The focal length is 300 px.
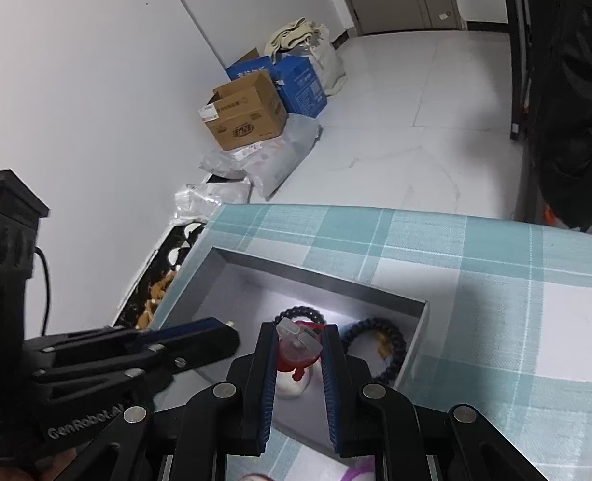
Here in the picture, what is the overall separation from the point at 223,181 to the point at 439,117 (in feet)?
2.928

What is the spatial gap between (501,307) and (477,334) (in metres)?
0.029

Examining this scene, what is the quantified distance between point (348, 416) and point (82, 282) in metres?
1.051

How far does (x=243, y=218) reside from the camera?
35.5 centimetres

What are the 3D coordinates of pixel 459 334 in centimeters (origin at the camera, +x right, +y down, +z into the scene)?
(11.7, 6.6, 18.1)

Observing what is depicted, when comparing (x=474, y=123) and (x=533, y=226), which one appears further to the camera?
(x=474, y=123)

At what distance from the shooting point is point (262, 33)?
50.34 inches

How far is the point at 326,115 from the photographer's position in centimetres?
127.9

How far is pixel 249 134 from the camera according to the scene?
3.500 ft

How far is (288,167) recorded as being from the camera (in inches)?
42.03

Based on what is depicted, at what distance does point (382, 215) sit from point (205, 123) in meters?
0.979

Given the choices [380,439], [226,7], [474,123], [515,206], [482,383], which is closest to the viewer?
[380,439]

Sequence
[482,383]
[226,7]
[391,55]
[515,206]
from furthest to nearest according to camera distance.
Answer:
[391,55], [226,7], [515,206], [482,383]

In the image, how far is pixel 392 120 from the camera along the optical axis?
1.082m

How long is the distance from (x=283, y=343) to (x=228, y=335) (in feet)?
0.160

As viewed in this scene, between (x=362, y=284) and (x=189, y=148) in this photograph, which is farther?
(x=189, y=148)

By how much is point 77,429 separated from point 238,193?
1.038 m

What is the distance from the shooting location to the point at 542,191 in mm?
339

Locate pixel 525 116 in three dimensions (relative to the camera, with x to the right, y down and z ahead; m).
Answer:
(0.749, -0.424, 0.700)

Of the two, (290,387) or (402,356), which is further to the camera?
(290,387)

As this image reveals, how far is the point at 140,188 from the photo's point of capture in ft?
3.135

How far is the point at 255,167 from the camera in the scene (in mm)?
1010

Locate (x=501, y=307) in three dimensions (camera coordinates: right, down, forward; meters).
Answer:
(0.151, 0.047, 0.177)
